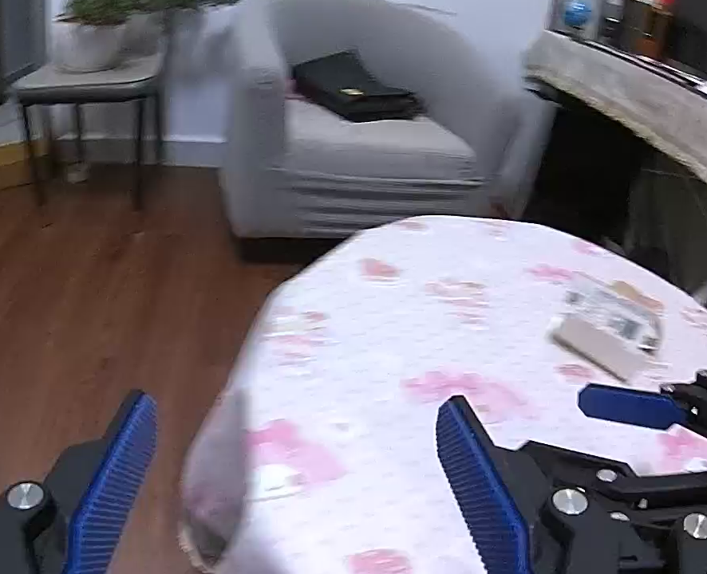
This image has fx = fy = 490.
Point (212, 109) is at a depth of 157.6 cm.
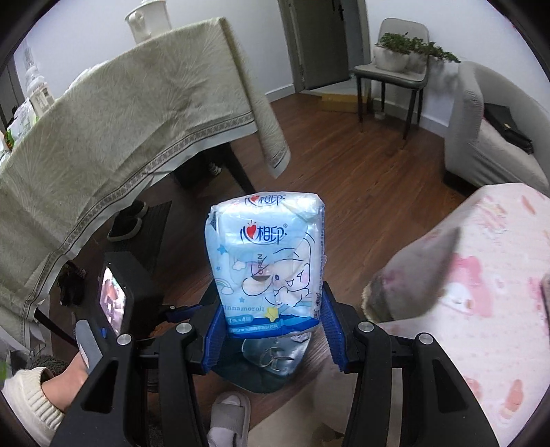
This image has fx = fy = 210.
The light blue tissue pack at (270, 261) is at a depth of 9.5 cm.
